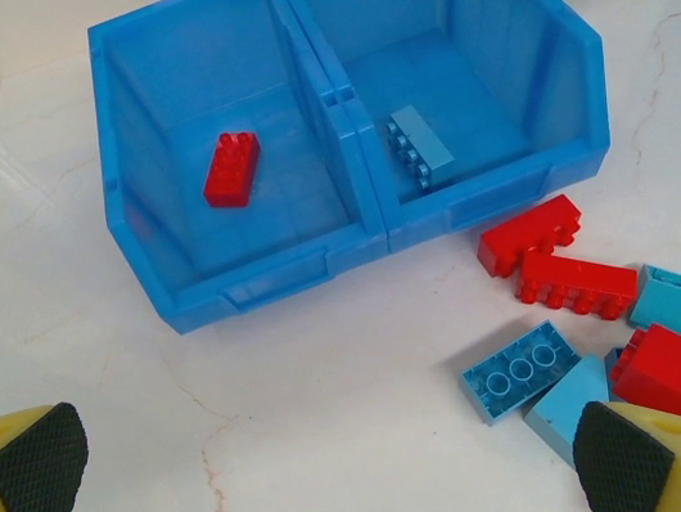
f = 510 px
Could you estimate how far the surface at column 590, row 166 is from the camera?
I'd say 336 mm.
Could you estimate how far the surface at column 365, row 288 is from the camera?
I'd say 361 mm.
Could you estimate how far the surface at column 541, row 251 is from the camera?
I'd say 336 mm.
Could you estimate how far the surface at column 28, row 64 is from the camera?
I'd say 553 mm.
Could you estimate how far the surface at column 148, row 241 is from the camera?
I'd say 306 mm.
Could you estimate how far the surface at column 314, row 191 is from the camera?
I'd say 405 mm.
